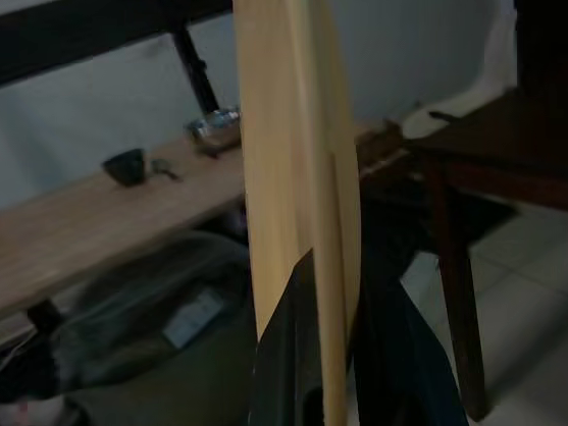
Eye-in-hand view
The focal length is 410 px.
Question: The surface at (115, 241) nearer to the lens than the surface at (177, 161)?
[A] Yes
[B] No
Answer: [A]

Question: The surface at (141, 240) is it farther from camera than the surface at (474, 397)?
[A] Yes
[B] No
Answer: [B]

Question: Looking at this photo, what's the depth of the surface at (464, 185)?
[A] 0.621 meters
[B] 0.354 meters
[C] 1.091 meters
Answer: [A]

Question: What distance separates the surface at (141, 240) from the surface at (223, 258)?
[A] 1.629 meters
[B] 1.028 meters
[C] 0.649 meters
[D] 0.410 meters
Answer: [D]

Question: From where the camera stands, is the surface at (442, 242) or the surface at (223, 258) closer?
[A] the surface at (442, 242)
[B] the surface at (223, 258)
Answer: [A]

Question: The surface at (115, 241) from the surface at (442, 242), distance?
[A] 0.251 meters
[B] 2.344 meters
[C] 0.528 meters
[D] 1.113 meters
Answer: [C]

